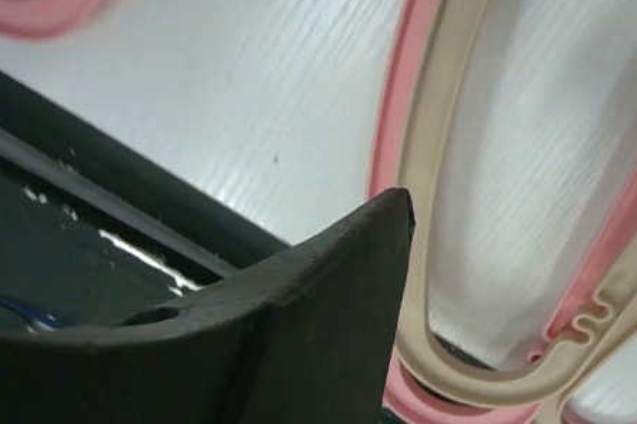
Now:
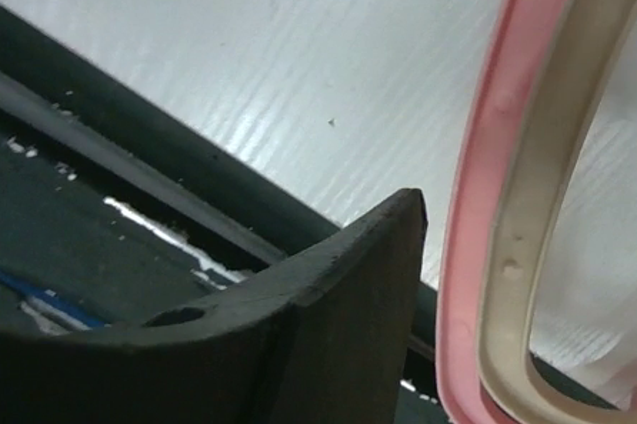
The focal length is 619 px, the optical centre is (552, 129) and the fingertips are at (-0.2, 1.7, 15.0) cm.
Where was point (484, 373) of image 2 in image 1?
[399, 348]
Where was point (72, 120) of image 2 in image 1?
[73, 173]
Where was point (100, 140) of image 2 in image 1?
[95, 188]
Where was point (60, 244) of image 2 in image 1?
[62, 274]
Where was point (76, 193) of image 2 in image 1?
[77, 229]
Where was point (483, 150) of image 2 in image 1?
[385, 174]
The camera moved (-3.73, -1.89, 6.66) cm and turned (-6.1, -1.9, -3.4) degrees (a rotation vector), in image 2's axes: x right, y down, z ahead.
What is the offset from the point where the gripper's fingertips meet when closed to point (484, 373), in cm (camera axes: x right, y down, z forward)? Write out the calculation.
Match in image 1: (399, 348)
Lens distortion: small
With the camera's turn undone = (399, 348) rotated by (6.1, 1.9, 3.4) degrees = (415, 267)
Disparity in y = 267 − 373 = -106 px
Pixels from centre = 267 − 129 = 138 px
Depth = (focal length × move down − pixels from centre × move ahead) ÷ disparity = (619 × (-1.89) − 138 × 6.66) ÷ (-106) = (-1169.91 − 919.08) ÷ (-106) = -2088.99 ÷ (-106) = 19.7 cm
Right of the camera = (x − centre x) × depth ÷ focal length = (484 − 552) × 19.7 ÷ 619 = -2.2 cm
Down from the camera = (y − centre y) × depth ÷ focal length = (373 − 129) × 19.7 ÷ 619 = 7.8 cm
From the fingertips = (right, down, depth) − fingertips = (-2.2, 7.8, 19.7) − (-0.2, 1.7, 15.0) = (-2.0, 6.1, 4.7) cm
Is that point where the fingertips would close? no
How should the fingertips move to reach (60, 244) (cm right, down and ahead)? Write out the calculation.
Match in image 1: (62, 274)
Lens distortion: small
With the camera's turn undone = (62, 274) rotated by (6.1, 1.9, 3.4) degrees = (97, 176)
Disparity in y = 176 − 244 = -68 px
Pixels from centre = 176 − 129 = 47 px
Depth = (focal length × move down − pixels from centre × move ahead) ÷ disparity = (619 × (-1.89) − 47 × 6.66) ÷ (-68) = (-1169.91 − 313.02) ÷ (-68) = -1482.93 ÷ (-68) = 21.8 cm
Right of the camera ≈ -17.5 cm
Down from the camera ≈ 4.1 cm
From the fingertips = (right, down, depth) − fingertips = (-17.5, 4.1, 21.8) − (-0.2, 1.7, 15.0) = (-17.3, 2.4, 6.8) cm
Is that point where the fingertips would close? no
